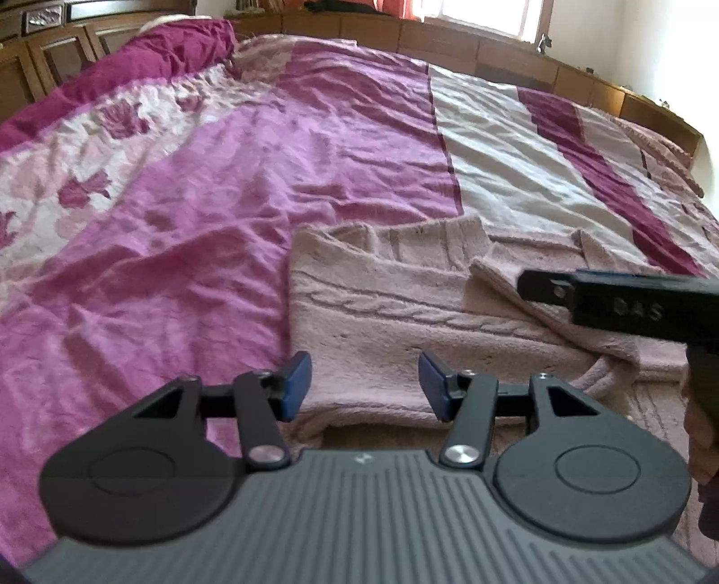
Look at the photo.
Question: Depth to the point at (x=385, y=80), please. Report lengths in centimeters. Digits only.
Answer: 71.9

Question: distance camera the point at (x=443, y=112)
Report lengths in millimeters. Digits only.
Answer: 658

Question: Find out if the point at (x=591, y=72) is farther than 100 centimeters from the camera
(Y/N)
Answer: Y.

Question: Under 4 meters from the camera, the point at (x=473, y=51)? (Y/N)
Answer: Y.

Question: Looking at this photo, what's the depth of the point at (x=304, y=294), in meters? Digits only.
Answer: 0.232

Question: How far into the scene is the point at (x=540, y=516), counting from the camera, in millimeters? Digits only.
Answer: 38

